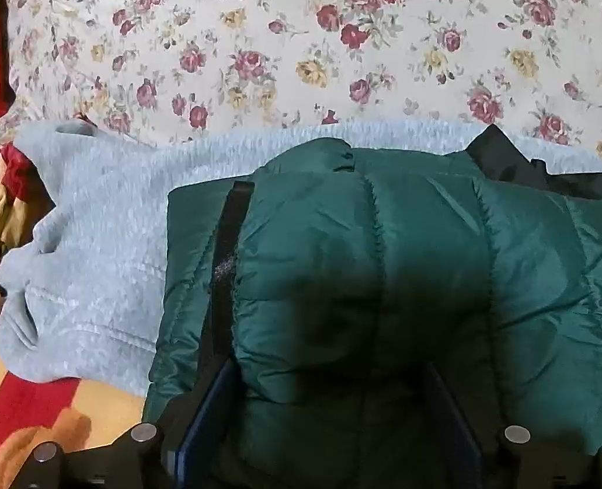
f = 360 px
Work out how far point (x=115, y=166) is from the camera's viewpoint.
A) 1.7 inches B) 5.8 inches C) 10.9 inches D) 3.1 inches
C
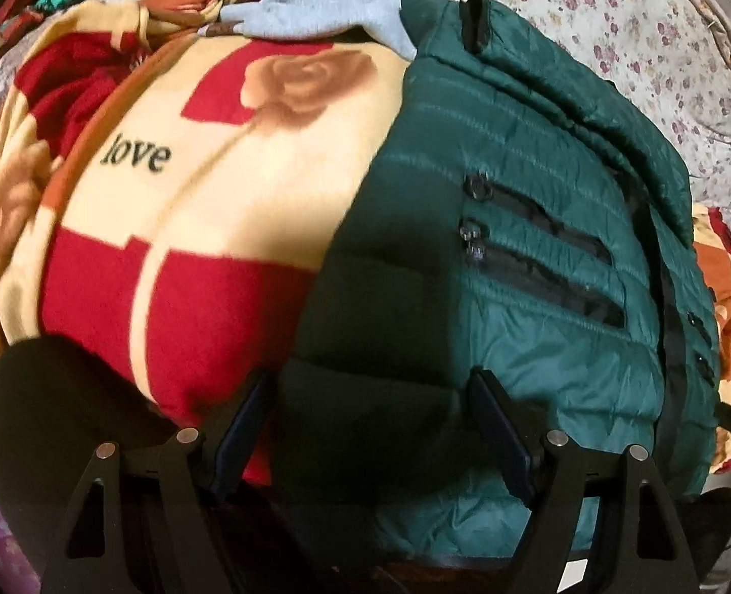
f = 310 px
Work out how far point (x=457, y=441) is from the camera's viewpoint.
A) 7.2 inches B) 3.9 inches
B
